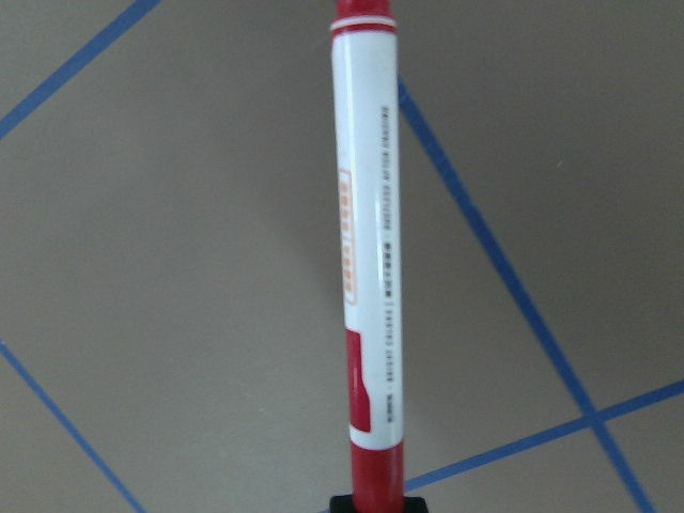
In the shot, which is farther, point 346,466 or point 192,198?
point 346,466

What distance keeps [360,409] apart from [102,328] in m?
0.340

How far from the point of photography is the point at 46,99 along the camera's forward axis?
1.129 ft

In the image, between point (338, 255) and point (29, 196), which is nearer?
point (338, 255)

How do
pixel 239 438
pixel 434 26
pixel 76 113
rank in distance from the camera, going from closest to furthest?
pixel 434 26 → pixel 76 113 → pixel 239 438

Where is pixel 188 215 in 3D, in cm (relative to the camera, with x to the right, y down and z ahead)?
(-11.0, -3.1, 35.6)

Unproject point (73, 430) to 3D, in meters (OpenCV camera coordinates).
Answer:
(-0.244, 0.156, 0.449)

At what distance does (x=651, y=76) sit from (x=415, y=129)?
13.5 centimetres

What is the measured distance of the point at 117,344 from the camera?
0.407 m

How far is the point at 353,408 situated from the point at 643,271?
0.876 ft

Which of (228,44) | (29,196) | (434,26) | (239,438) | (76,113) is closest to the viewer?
(434,26)

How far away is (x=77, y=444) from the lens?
455 mm

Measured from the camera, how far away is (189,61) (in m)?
0.319

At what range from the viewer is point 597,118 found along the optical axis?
29.2 centimetres

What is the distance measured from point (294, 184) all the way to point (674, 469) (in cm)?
34.3

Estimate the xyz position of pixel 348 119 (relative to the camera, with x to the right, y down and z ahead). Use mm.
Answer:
(2, -33, 116)

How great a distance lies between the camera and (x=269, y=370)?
1.277ft

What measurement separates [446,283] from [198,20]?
0.234 m

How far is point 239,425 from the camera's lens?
413 millimetres

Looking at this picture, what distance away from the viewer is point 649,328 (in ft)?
1.077

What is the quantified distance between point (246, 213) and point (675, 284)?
0.286 meters

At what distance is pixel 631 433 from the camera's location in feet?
1.167

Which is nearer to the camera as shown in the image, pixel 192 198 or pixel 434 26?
pixel 434 26
